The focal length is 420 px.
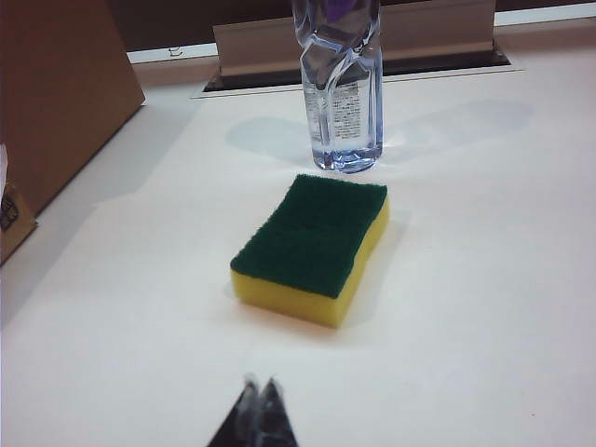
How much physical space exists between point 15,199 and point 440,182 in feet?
1.084

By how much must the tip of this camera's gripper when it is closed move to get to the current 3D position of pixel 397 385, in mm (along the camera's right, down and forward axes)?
(55, 43, 112)

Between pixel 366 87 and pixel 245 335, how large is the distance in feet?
0.646

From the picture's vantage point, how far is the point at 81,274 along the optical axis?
0.302 meters

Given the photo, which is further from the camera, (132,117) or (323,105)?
(132,117)

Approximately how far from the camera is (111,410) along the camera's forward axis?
218mm

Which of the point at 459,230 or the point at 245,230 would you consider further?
the point at 245,230

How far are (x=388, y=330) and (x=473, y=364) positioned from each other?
0.045 m

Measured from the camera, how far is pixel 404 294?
0.820 ft

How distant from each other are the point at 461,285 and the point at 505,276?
0.088 feet

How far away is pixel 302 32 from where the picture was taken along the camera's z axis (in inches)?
11.72

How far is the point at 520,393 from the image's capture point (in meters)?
0.197

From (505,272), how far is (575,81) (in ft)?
0.957

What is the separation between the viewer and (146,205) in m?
0.360

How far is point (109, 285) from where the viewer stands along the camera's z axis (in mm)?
290

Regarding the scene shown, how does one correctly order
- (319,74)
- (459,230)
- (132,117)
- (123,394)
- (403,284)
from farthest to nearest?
1. (132,117)
2. (319,74)
3. (459,230)
4. (403,284)
5. (123,394)

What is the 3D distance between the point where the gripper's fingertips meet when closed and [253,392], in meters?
0.130

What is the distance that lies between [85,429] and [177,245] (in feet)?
0.441

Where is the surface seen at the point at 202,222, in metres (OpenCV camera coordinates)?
(-0.079, 0.000, 0.332)

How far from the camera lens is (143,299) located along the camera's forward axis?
275mm

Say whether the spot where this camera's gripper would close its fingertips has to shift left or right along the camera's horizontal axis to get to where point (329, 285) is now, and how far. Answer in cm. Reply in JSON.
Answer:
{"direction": "right", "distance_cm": 2.3}

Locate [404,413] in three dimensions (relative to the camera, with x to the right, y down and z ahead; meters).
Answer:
(0.047, 0.088, 0.197)

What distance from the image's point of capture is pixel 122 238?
328mm

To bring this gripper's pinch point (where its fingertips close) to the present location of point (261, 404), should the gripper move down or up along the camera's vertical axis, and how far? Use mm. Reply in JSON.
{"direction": "down", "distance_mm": 53}

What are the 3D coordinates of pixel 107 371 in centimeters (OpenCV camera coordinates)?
(-10.9, 8.3, 23.7)

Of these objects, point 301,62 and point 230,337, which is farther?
point 301,62

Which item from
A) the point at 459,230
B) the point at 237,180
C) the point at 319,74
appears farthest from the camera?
the point at 237,180
